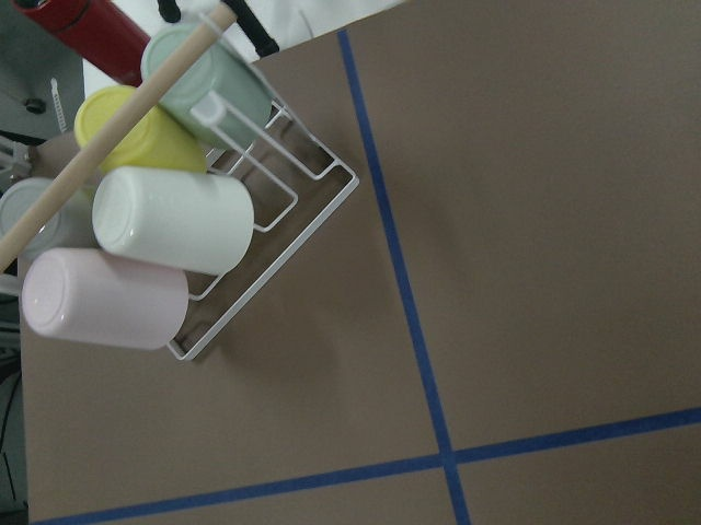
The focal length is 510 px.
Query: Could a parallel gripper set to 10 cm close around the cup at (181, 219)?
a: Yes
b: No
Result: a: Yes
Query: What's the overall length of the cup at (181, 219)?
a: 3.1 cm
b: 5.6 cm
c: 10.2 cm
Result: c: 10.2 cm
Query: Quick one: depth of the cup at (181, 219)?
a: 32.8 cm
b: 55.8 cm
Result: a: 32.8 cm
